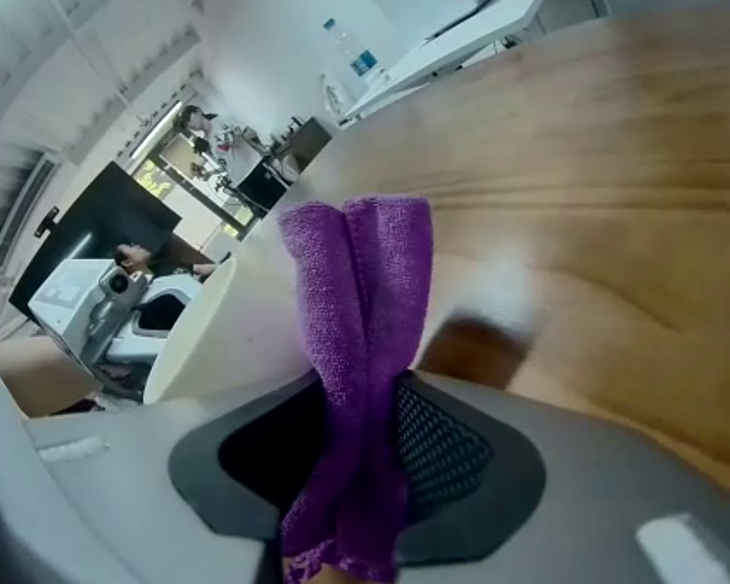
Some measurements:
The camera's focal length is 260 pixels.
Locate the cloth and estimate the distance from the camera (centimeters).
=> x=359, y=361, 10.0 cm
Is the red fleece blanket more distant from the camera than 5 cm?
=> There isn't a red fleece blanket in this view.
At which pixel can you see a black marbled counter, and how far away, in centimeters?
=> This photo doesn't show any black marbled counter.
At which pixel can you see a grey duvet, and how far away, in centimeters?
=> I can't spot any grey duvet.
